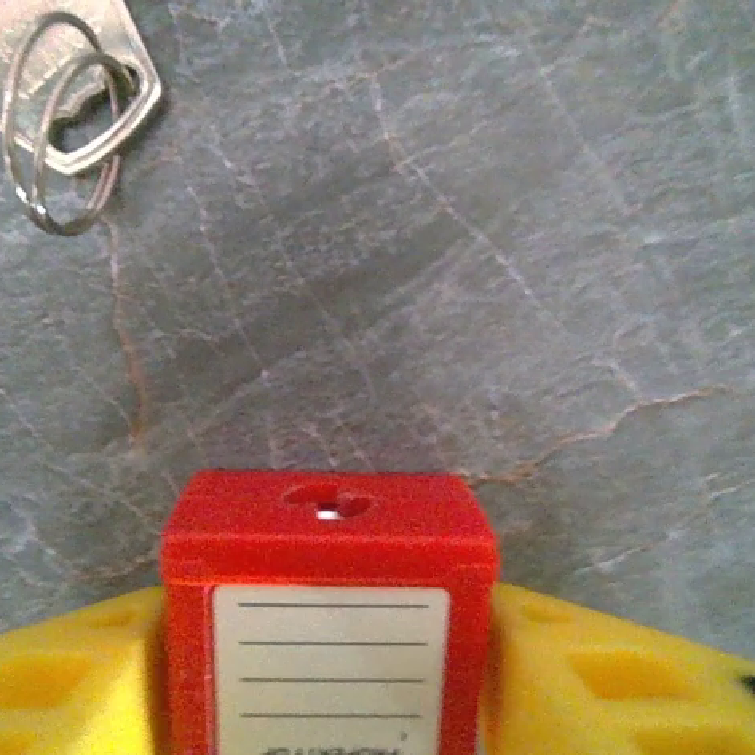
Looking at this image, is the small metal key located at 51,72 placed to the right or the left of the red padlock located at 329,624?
Left.
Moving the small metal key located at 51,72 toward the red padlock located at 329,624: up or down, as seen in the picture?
Down.
